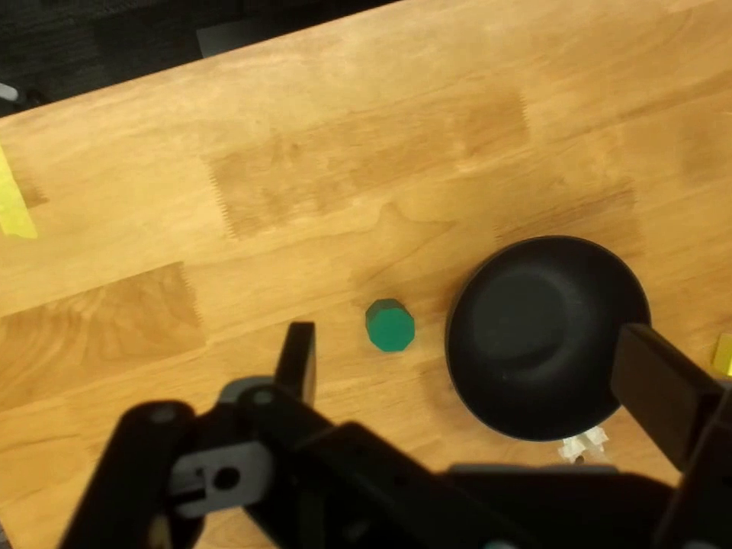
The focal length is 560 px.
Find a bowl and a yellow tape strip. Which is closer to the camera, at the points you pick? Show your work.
Bowl: pixel (544, 335), depth ≈ 51.2 cm
Yellow tape strip: pixel (1, 185), depth ≈ 46.2 cm
Comparison: 46.2 < 51.2
Closer: yellow tape strip
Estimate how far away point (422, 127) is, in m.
0.478
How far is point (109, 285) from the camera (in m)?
0.485
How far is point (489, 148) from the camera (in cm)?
48.6
